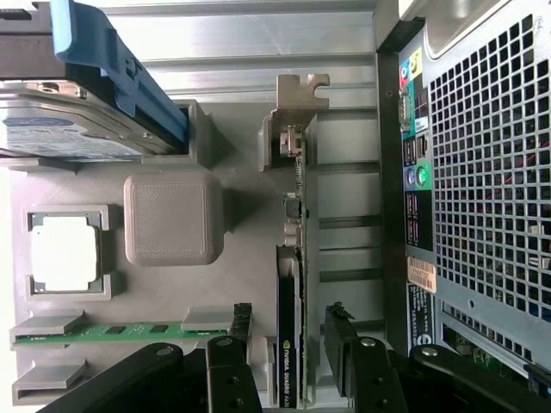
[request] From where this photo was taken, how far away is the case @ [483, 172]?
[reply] roughly 15.1 cm
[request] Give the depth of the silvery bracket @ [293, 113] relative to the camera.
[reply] roughly 13.2 cm
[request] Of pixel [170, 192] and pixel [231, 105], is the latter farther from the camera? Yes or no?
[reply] yes
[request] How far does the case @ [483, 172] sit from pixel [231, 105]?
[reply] roughly 16.5 cm
